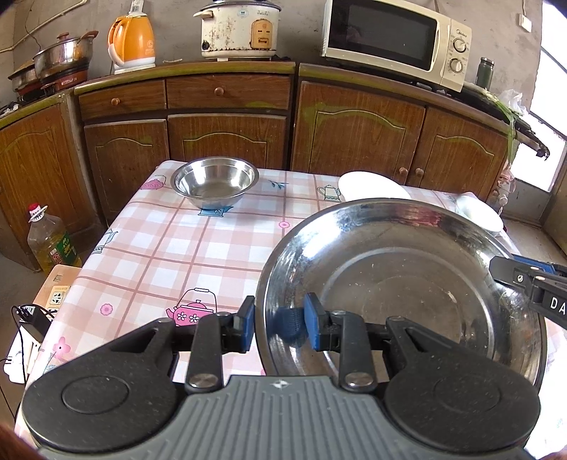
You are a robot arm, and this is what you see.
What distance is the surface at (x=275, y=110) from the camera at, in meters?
0.687 meters
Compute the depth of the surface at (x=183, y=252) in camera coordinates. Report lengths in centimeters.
39.5 centimeters
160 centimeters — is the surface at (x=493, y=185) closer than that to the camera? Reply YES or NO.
YES
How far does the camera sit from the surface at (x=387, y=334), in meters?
0.093 meters
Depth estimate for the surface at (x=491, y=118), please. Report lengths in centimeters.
57.7 centimeters
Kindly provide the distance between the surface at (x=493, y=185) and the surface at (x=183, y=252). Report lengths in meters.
1.020 meters
